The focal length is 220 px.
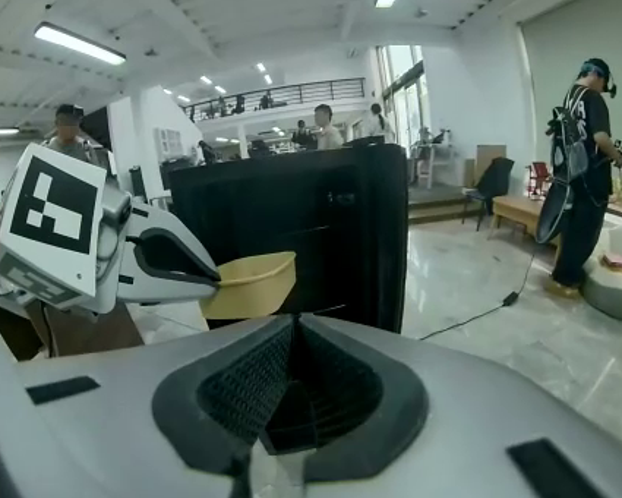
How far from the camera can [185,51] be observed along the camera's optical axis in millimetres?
2137

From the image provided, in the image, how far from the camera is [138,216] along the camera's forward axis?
0.169m

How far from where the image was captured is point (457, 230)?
252.9cm

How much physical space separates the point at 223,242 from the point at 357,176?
300 millimetres

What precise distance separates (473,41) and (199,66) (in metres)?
4.216

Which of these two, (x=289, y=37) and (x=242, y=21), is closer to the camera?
(x=242, y=21)

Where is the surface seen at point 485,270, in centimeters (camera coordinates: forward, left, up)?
(170.1, -151.2, -23.7)

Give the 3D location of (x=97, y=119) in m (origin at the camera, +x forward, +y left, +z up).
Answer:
(2.863, 4.419, 2.468)

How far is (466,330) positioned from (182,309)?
2.056 meters

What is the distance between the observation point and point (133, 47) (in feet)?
5.364

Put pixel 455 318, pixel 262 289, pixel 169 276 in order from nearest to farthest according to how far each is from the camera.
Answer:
1. pixel 169 276
2. pixel 262 289
3. pixel 455 318

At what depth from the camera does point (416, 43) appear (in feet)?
7.705

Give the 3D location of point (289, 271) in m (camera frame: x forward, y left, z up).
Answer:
(0.276, 0.027, -0.028)

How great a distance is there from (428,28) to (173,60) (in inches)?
161.38

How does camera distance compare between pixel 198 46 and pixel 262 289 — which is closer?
pixel 262 289

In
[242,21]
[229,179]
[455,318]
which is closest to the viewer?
[229,179]

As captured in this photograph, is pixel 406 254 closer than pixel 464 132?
Yes

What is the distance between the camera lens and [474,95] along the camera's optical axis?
243.3 cm

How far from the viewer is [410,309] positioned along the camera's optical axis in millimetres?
1488

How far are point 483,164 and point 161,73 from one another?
17.248 feet

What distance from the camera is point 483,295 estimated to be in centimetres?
144.0

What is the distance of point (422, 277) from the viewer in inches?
70.98

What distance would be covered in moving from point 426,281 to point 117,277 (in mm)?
1951
